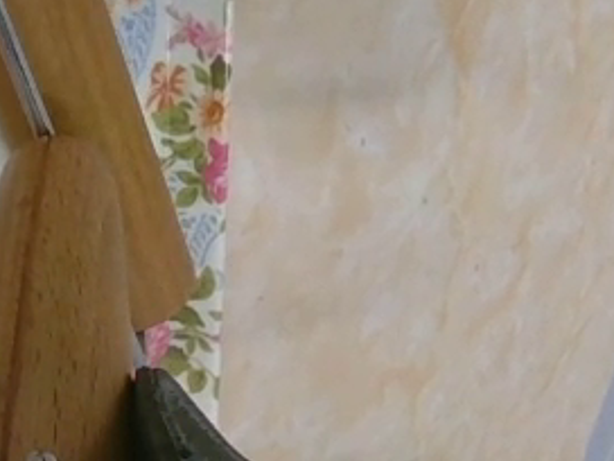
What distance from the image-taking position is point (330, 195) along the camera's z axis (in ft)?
1.172

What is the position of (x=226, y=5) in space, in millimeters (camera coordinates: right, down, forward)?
(-23, -63, 278)

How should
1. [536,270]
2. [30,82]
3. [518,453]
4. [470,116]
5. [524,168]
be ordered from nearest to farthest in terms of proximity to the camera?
[30,82]
[470,116]
[524,168]
[536,270]
[518,453]

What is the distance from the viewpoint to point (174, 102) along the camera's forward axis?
0.278 metres

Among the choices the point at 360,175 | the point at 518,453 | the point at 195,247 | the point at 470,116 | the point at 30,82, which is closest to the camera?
the point at 30,82

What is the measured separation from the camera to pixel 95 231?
155 mm

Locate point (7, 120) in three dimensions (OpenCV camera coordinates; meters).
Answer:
(-0.057, -0.021, 0.181)

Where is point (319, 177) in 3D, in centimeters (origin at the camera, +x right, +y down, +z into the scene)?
(0.3, -1.8, 34.9)

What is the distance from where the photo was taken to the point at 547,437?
58.8cm

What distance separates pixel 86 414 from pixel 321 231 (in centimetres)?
24.2

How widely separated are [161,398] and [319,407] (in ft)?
0.920

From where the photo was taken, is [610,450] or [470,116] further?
[610,450]

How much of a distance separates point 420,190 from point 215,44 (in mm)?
149

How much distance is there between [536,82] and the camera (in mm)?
436

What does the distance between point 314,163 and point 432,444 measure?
7.71 inches

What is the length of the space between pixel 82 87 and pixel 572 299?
1.330 ft

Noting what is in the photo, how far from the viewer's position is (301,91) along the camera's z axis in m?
0.326

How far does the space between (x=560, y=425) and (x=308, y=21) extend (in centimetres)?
35.8

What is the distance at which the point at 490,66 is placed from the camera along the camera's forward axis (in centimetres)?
40.7

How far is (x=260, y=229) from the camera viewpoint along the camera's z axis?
0.335 m

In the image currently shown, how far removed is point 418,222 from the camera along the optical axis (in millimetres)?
408

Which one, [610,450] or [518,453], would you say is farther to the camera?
[610,450]

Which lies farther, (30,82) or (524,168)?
(524,168)
